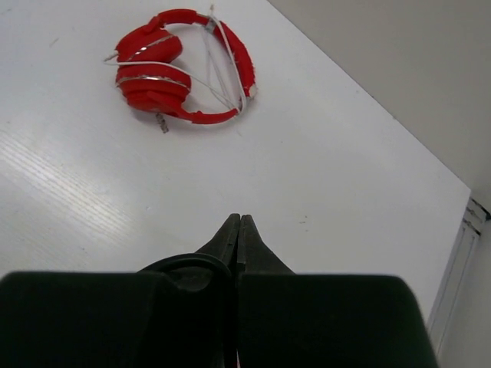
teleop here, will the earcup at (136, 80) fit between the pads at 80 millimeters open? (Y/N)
Y
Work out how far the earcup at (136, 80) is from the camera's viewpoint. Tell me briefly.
It's about 359 millimeters away.
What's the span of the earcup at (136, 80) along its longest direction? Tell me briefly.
I'd put the earcup at (136, 80) at 89 millimeters.
